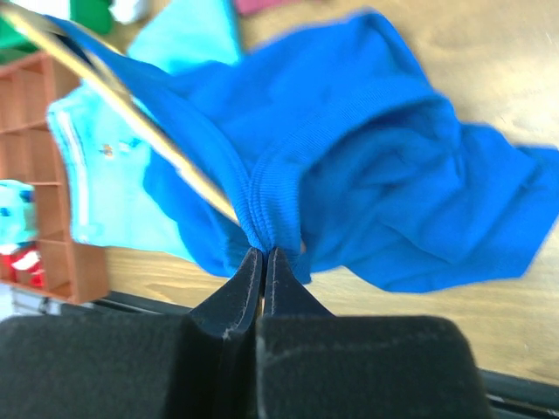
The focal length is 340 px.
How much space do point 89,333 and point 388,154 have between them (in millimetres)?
232

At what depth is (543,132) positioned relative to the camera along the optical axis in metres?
0.23

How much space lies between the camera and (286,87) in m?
0.26

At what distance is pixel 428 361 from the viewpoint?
3.1 centimetres

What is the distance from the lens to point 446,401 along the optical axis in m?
0.03

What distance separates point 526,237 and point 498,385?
0.12m

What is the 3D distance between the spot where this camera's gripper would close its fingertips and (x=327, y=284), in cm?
19.6

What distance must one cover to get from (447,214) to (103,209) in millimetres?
398

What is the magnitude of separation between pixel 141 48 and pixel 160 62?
0.04 metres

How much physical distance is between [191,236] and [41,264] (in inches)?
13.26

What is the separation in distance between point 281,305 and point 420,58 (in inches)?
10.06

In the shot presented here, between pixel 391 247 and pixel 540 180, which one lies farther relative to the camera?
pixel 391 247

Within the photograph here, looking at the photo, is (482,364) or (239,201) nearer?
(239,201)

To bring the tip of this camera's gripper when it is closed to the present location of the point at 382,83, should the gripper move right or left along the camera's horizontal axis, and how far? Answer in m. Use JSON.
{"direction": "right", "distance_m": 0.066}

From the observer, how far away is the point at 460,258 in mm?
242

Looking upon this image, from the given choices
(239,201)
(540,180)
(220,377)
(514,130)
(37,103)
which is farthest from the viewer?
(37,103)

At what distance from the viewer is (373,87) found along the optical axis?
0.662 feet

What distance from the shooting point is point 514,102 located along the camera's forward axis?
0.24 metres

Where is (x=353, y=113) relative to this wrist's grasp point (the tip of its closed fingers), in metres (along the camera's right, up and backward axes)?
(0.047, 0.075, -0.046)

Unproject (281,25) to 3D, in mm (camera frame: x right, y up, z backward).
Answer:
(0, 176, -323)

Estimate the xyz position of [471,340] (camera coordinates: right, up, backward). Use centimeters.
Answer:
(15.2, -10.4, -27.3)

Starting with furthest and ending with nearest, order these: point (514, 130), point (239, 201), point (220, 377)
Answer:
point (514, 130), point (239, 201), point (220, 377)

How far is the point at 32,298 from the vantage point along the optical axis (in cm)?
65.7

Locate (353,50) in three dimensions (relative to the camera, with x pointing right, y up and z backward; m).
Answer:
(0.053, 0.120, -0.255)

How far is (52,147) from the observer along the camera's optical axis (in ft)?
1.66

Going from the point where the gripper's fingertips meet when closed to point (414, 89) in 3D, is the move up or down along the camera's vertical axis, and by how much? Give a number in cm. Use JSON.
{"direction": "up", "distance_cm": 9.2}
